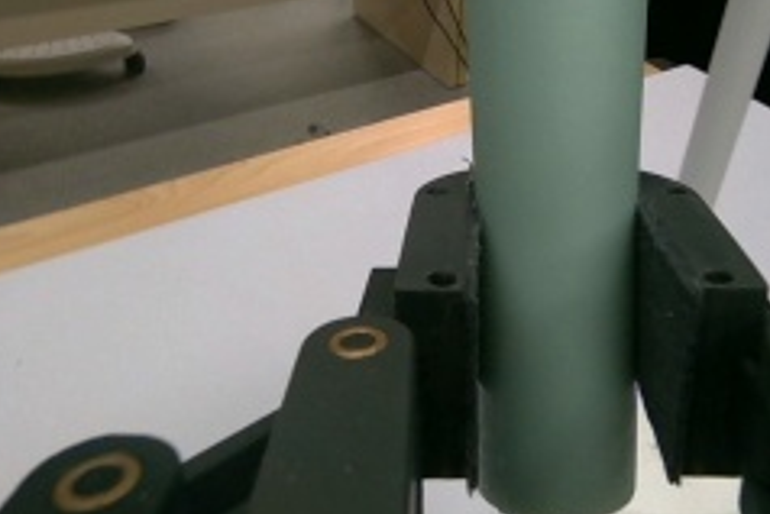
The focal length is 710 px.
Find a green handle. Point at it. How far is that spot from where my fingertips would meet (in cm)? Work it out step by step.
Where the fingertips would meet: pixel (539, 237), depth ~ 11.4 cm
Green handle: pixel (554, 127), depth ~ 8.6 cm
Forward = object depth - fingertip depth = 8.6 - 11.4 = -2.8 cm
Right of the fingertips ~ 0.0 cm
Down from the fingertips ~ -1.5 cm
Distance = sqrt(forward**2 + right**2 + down**2) = sqrt((-2.8)**2 + 0.0**2 + (-1.5)**2) = 3.2 cm
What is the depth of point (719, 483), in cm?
32.9
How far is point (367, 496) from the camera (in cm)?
5.1
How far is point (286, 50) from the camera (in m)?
1.98
